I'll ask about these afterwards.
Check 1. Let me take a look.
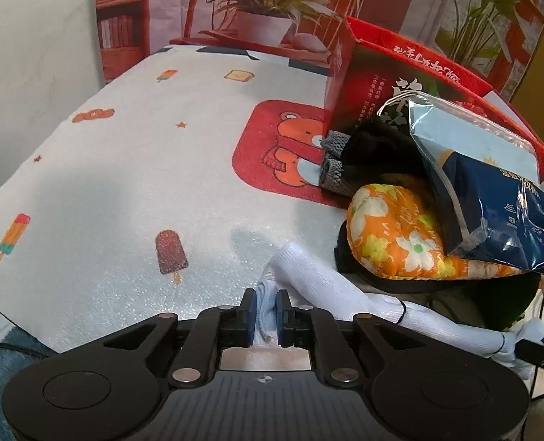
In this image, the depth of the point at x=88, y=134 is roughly 24.2 cm.
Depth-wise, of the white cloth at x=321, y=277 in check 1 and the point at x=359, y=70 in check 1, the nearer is the white cloth at x=321, y=277 in check 1.
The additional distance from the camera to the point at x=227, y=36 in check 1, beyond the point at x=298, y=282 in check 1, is 41.8 cm.
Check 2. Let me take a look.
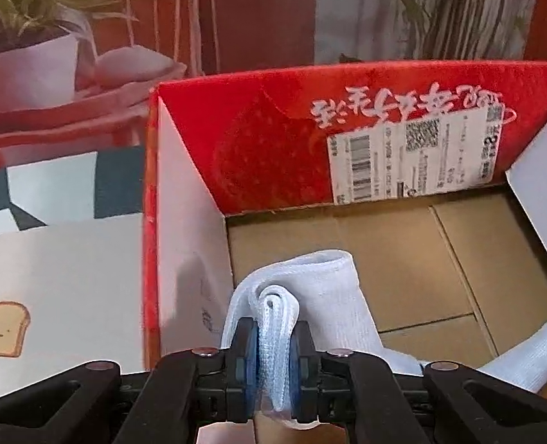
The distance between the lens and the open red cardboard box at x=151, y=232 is 18.7 cm.
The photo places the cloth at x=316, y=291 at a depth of 14.1 cm.
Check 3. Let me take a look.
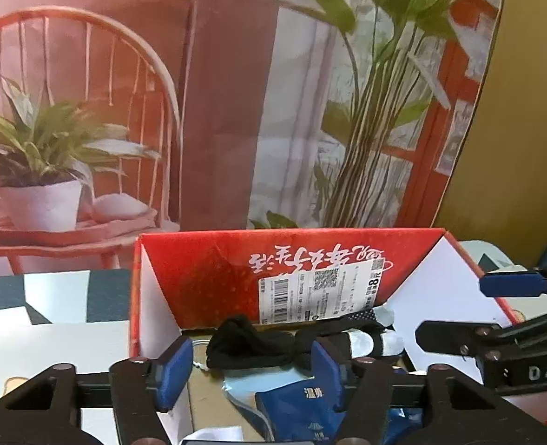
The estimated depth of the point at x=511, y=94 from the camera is 48.5 cm.
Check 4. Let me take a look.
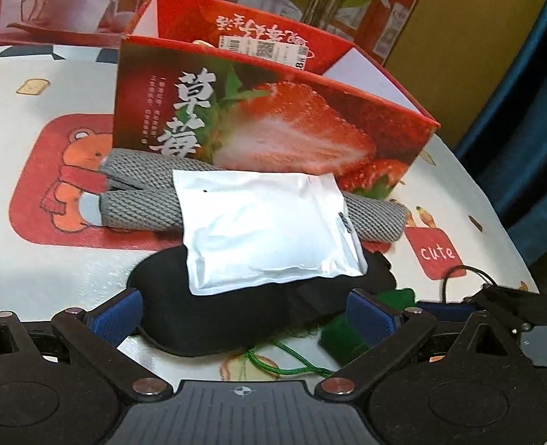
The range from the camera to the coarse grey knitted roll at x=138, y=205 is 20.7 cm.
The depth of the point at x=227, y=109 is 22.6 cm.
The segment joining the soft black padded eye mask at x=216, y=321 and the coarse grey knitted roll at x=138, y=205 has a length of 9.5 cm.
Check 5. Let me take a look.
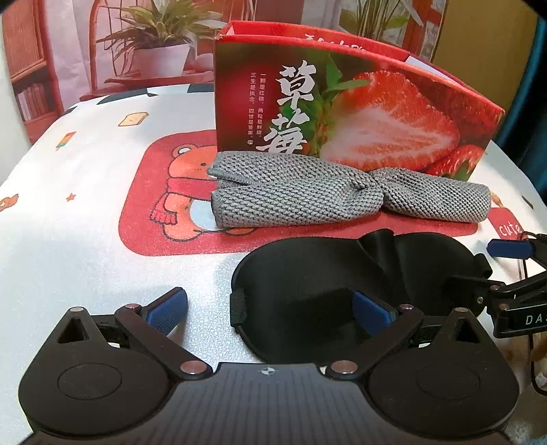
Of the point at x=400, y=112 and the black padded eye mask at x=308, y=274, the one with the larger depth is the point at x=400, y=112.
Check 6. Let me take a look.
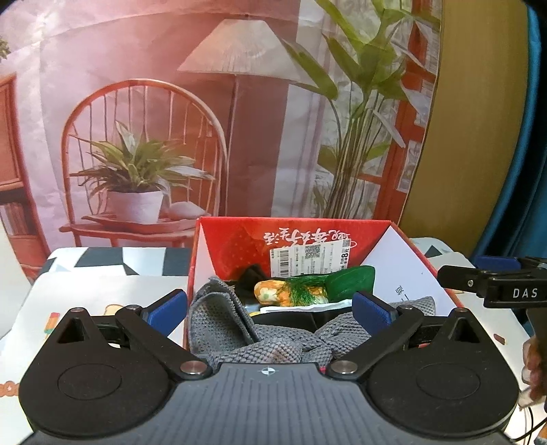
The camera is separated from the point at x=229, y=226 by 33.4 cm.
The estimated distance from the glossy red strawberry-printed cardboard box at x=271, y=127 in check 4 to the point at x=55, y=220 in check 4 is 18.4 cm.
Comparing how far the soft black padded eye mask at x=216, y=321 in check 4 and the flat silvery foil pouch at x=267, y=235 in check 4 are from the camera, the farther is the flat silvery foil pouch.
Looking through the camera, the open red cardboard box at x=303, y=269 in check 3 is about 30.1 cm away.
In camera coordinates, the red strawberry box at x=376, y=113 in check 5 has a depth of 17.7 cm.
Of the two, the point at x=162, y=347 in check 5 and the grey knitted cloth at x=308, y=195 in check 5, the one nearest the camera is the point at x=162, y=347 in check 5.
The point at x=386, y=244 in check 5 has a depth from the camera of 16.5 cm.
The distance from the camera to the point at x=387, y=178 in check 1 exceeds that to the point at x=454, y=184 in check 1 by 5.9 cm.
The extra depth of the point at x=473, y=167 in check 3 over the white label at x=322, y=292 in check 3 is 25.6 cm.
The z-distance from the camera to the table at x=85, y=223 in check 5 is 17.6 cm.
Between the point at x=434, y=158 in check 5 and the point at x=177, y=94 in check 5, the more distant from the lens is the point at x=177, y=94 in check 5.
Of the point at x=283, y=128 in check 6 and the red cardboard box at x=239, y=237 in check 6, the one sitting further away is the point at x=283, y=128 in check 6.
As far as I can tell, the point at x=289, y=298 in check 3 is 31.6 cm from the camera.
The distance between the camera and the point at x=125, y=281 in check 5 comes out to 14.9 cm.
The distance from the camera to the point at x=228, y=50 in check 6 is 38.9 cm.
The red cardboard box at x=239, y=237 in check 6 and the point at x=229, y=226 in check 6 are 2.2 cm apart.
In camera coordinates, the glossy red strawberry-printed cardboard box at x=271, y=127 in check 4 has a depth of 24.6 cm.
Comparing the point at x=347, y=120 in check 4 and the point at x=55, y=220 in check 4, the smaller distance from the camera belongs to the point at x=55, y=220 in check 4.
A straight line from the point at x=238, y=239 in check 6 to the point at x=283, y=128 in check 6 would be 27.7 cm long.
